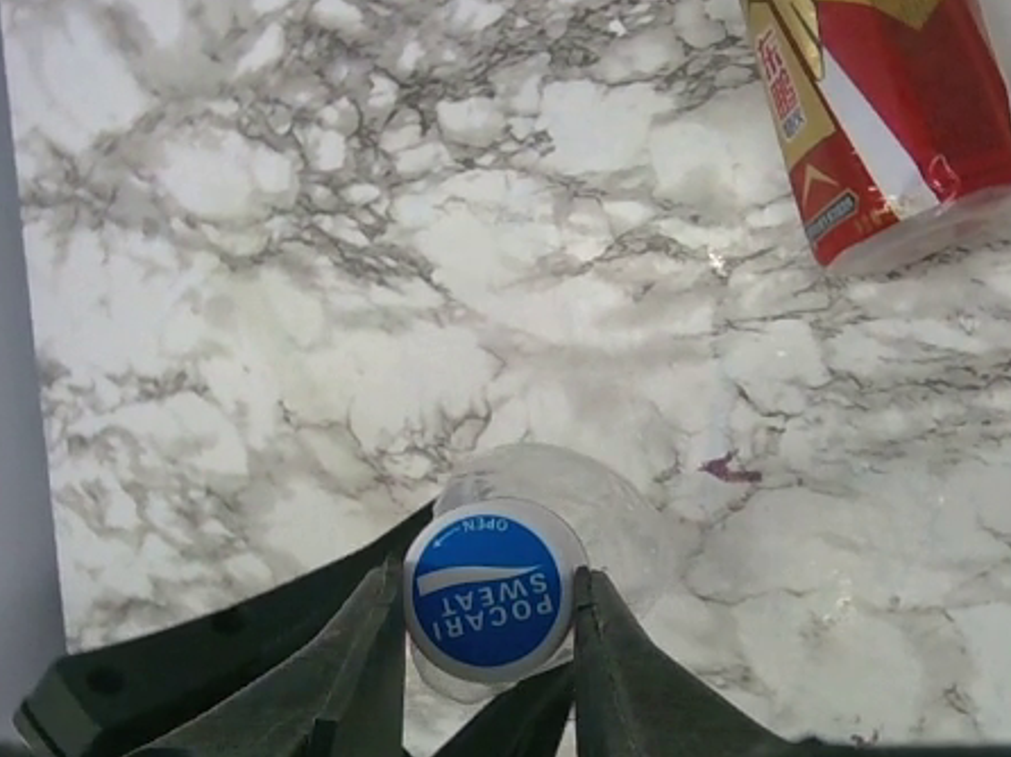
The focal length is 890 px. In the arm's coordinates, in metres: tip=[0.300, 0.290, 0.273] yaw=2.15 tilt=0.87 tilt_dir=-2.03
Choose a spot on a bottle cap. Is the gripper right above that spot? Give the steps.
Bottle cap: pixel (490, 570)
Spot straight below the gripper: (500, 596)
Gap right in the picture ≈ 0.002 m
Gap up in the picture ≈ 0.006 m
Picture right, in the arm's axes = (cos(yaw), sin(yaw)) = (cos(2.15), sin(2.15)) = (-0.547, 0.837)
Picture up, in the arm's axes = (-sin(yaw), cos(yaw)) = (-0.837, -0.547)
Move = gap right · picture right + gap up · picture up = 0.002 · (-0.547, 0.837) + 0.006 · (-0.837, -0.547) = (-0.006, -0.002) m
Target = tip + move = (0.300, 0.290) + (-0.006, -0.002) = (0.294, 0.288) m
Length of the move = √((-0.006)² + (-0.002)²) = 0.006 m
Lined up (within 0.02 m)? 0.006 < 0.02, so yes
